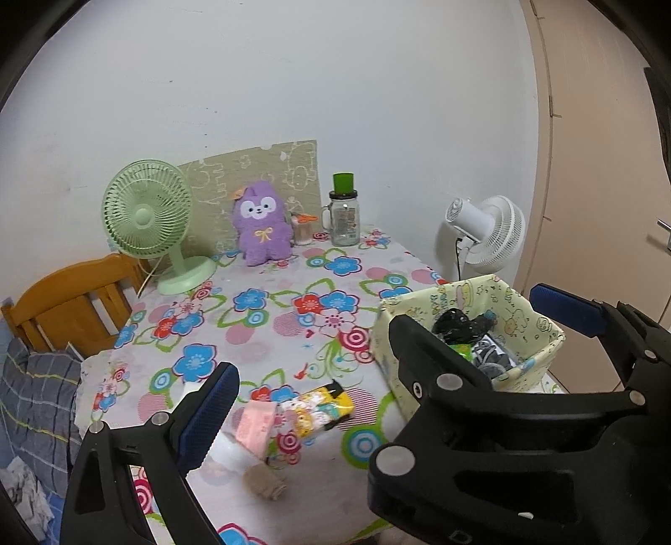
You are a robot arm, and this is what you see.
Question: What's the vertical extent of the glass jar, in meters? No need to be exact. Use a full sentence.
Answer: In this pose, the height of the glass jar is 0.13 m.

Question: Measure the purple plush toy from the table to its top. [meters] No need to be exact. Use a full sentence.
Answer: The purple plush toy rises 0.16 m from the table.

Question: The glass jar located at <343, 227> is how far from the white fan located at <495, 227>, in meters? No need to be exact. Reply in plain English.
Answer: Straight-line distance, the white fan located at <495, 227> to the glass jar located at <343, 227>: 0.51 m.

